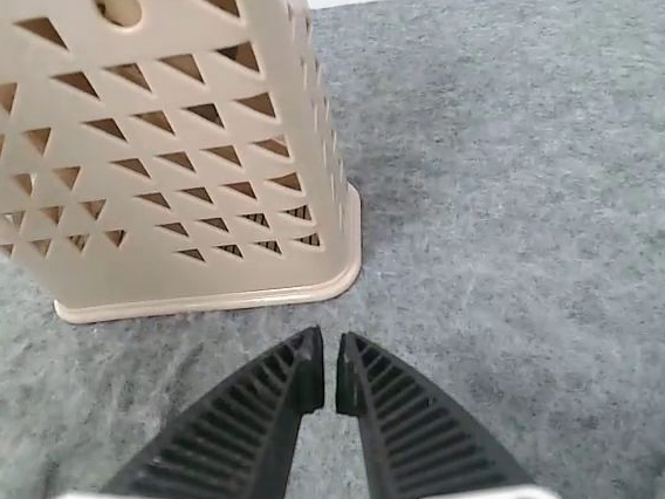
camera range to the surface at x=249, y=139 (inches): 6.3
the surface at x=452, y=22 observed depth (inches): 13.6
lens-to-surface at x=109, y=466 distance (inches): 7.8
